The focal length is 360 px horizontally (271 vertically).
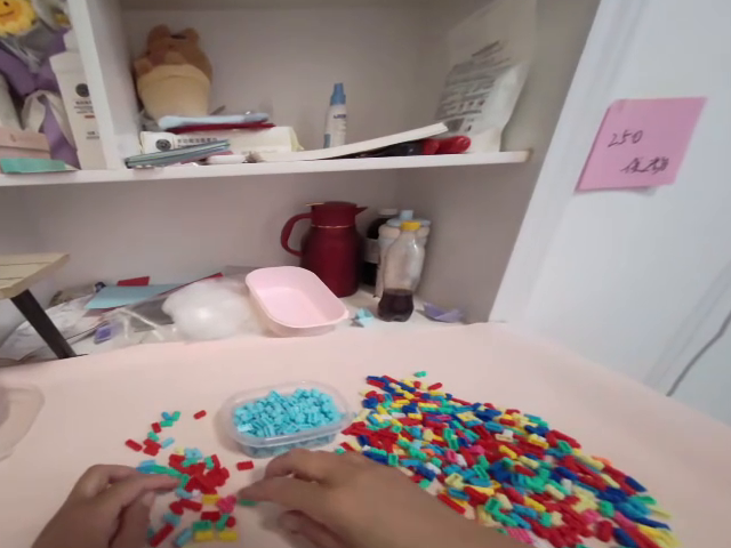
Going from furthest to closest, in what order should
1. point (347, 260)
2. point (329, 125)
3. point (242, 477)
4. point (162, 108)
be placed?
point (347, 260) → point (329, 125) → point (162, 108) → point (242, 477)

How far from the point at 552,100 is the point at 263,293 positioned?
1.656 feet

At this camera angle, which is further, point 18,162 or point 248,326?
point 248,326

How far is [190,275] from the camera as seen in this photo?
834mm

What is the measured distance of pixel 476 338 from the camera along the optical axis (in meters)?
0.65

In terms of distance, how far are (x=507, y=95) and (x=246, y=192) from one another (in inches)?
21.28

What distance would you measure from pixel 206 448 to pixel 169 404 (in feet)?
0.30

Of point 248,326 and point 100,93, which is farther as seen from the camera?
point 248,326

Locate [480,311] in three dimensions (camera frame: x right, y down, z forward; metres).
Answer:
(0.185, 0.089, 0.717)

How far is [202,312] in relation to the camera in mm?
560

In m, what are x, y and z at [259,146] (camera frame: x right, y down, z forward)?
(-0.179, -0.292, 0.619)

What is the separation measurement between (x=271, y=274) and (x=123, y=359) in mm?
325

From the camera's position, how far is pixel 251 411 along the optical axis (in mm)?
332

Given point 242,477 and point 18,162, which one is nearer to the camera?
point 242,477

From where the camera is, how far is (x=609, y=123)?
0.61m

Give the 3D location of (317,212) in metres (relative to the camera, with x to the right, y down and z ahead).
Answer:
(-0.101, -0.173, 0.789)

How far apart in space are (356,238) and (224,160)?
41.3 cm

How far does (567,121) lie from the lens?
57.7cm

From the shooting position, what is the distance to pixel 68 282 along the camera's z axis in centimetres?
69.3

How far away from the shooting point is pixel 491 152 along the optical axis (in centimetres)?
60.8

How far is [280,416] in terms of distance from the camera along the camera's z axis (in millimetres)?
328

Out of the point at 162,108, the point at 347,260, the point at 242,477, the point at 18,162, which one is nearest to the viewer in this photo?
the point at 242,477

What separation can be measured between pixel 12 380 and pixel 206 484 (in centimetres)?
32.8
